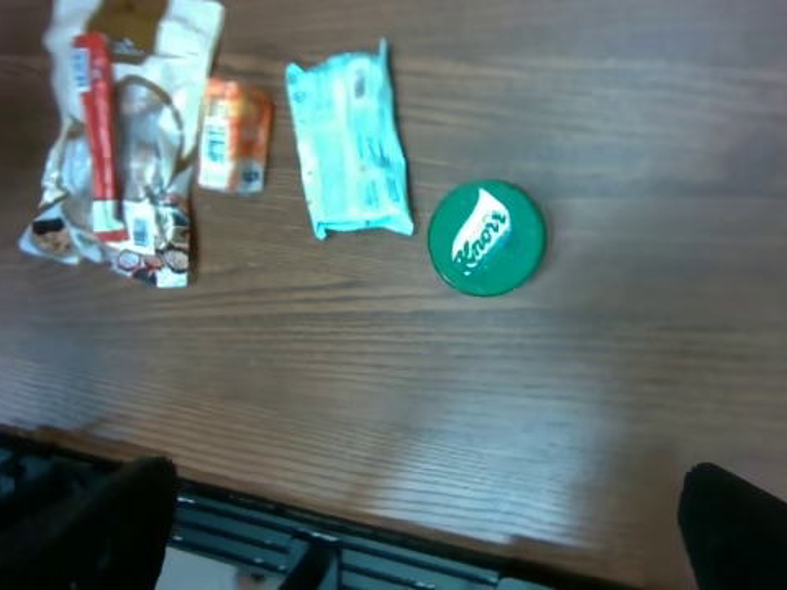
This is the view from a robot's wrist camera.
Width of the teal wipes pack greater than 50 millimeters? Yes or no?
yes

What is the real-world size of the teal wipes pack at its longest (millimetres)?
~122 millimeters

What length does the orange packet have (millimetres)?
~74 millimeters

